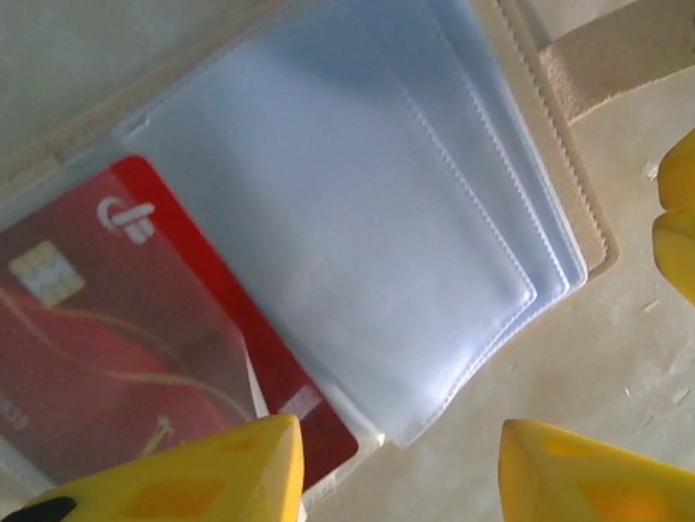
1. Could you tell me how far to the left or right the card holder located at [295, 146] is from the fingers, in cm? Format: JSON Count right as positive.
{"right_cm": -2.2}
2. distance from camera to the red credit card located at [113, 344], in cm? Format: JSON
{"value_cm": 11.0}
3. Which way should you move, and how far in each direction, so you point directly at the red credit card, in cm? Format: JSON Positive means right and up.
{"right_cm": -5.8, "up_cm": 0.5}
4. What's the along-axis gap between the gripper tips and the card holder located at [295, 146], in cm? Format: JSON
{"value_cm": 4.4}
